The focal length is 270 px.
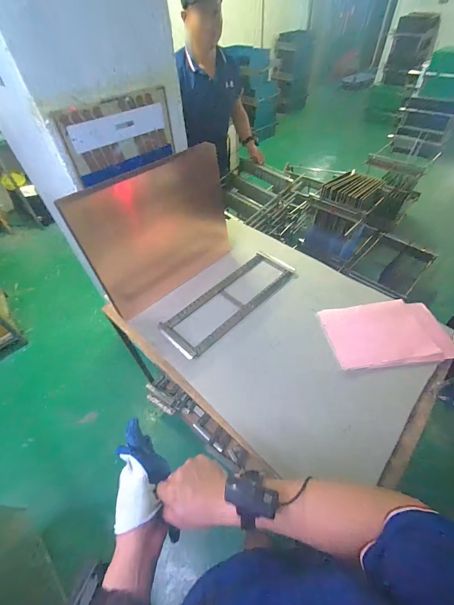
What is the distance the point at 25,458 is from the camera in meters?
1.466

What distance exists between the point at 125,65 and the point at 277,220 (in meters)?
1.180

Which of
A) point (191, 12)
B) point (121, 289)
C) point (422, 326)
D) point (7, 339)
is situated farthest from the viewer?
point (7, 339)

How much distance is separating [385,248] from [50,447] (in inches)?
96.63

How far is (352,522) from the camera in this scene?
13.76 inches

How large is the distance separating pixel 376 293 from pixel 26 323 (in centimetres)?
205.4

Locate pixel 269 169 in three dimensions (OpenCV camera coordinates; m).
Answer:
(0.264, -0.820, 1.682)

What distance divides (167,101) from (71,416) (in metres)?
1.692

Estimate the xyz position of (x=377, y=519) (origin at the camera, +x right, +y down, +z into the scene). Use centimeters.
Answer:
(18.7, 27.1, 34.1)

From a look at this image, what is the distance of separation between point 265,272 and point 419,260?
140.4cm

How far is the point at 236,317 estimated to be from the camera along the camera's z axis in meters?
0.919

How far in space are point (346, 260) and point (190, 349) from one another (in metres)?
1.439

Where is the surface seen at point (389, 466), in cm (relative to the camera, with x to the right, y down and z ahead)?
(38.3, 38.7, 64.2)

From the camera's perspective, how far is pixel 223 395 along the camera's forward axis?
857 mm

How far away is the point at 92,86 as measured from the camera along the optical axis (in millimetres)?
663

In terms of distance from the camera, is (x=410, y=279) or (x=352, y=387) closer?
(x=352, y=387)

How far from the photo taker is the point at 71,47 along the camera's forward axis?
597 mm

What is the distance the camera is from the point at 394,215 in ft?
6.665

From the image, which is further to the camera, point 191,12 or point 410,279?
point 410,279

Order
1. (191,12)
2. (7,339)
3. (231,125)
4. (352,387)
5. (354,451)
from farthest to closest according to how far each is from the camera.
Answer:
(7,339)
(231,125)
(191,12)
(352,387)
(354,451)

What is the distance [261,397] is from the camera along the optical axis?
84.8 cm

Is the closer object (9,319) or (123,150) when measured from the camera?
(123,150)

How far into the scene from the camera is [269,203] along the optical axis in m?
1.552
